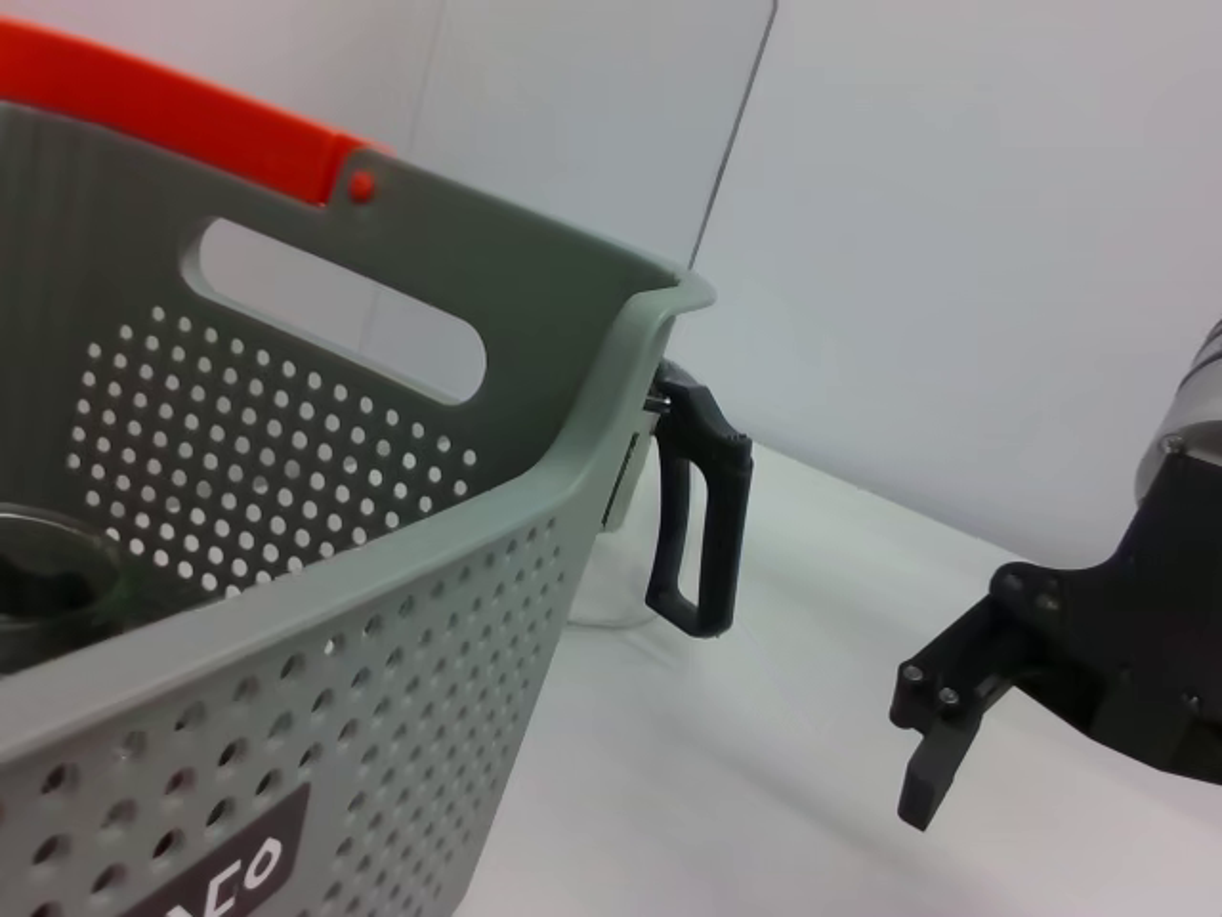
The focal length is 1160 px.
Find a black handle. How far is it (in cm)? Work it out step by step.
Pixel: (694, 434)
Edges: (695, 635), (704, 386)
Size in the image = √((704 - 695)² + (635 - 386)²) = 249 px
Actual size ≈ 10.9 cm
Distance from the camera = focal length × actual size / size in the image = 1160 × 10.9 / 249 = 50.8 cm
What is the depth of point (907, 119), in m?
0.82
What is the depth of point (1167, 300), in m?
0.78
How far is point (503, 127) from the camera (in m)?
0.62
